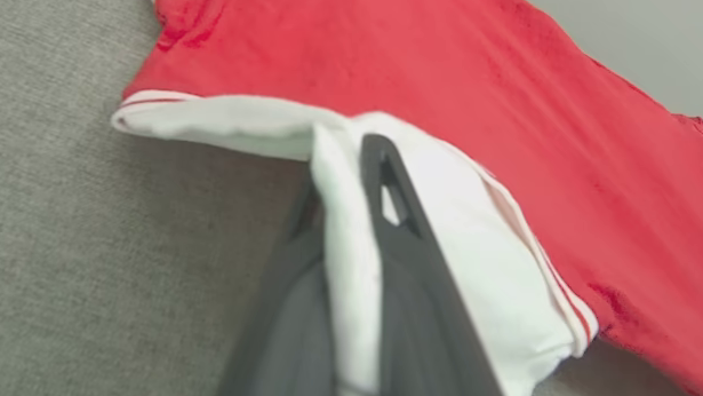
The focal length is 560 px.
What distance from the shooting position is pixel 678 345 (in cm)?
25.2

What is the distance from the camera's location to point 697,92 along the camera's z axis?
877 millimetres

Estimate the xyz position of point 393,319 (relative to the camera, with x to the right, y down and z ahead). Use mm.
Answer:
(5, 15, 71)

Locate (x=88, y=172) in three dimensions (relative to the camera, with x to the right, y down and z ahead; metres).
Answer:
(-0.079, -0.008, 0.171)

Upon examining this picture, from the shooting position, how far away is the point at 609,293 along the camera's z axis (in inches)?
9.77

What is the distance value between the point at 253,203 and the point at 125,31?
0.081 meters

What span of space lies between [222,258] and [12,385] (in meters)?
0.063

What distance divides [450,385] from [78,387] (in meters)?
0.118

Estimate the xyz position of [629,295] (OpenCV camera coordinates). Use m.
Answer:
(0.124, 0.043, 0.253)

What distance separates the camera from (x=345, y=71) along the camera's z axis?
23.7 centimetres

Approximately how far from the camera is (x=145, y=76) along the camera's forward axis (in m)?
0.186

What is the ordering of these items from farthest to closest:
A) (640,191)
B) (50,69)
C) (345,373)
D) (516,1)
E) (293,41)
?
1. (516,1)
2. (640,191)
3. (293,41)
4. (50,69)
5. (345,373)

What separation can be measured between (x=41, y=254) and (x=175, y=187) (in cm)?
4.3

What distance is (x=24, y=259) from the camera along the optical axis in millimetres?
153

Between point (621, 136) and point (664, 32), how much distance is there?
1.848 feet

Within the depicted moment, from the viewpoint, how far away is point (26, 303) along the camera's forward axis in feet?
0.490

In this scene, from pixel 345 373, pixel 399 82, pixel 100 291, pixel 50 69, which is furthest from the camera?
pixel 399 82

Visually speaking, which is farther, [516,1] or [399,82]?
[516,1]

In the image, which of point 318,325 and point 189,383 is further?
point 189,383

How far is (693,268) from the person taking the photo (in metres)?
0.315

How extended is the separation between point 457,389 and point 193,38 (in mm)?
175

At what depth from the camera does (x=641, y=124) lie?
0.390 meters

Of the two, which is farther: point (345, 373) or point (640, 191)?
point (640, 191)
